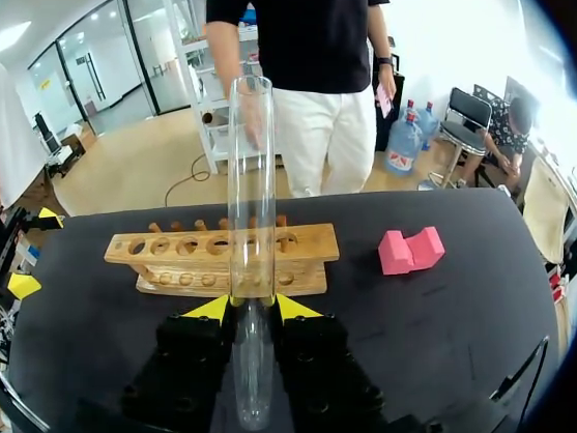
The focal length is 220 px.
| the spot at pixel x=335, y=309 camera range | 0.227 m. |
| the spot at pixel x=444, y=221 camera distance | 0.306 m. |
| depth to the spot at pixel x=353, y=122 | 0.661 m. |
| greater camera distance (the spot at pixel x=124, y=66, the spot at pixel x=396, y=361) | The spot at pixel x=124, y=66. |
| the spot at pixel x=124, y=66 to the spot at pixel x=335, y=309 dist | 5.051 m. |
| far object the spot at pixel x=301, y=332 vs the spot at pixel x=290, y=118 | The spot at pixel x=290, y=118. |
